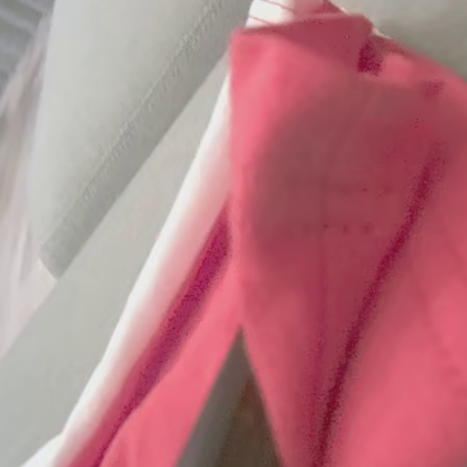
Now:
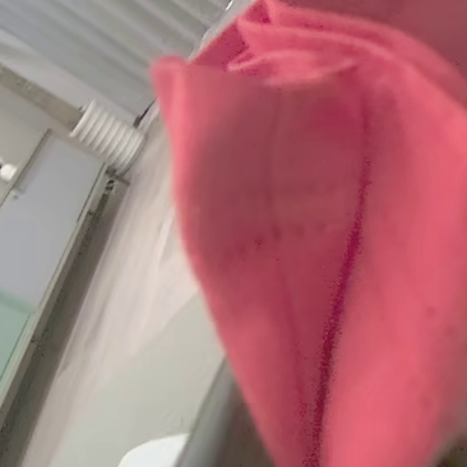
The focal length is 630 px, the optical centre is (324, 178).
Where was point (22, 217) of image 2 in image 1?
out of view
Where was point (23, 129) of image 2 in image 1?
out of view
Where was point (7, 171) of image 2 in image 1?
out of view
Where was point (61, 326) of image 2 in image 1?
out of view
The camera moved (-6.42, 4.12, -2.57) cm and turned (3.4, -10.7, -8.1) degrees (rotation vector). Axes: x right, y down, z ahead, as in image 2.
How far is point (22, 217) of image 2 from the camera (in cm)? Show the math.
Match in image 1: out of view, so can't triangulate
Depth by eye ≈ 270.0 cm
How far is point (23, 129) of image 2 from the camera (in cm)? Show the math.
Match in image 1: out of view, so can't triangulate
Depth by eye ≈ 340.8 cm
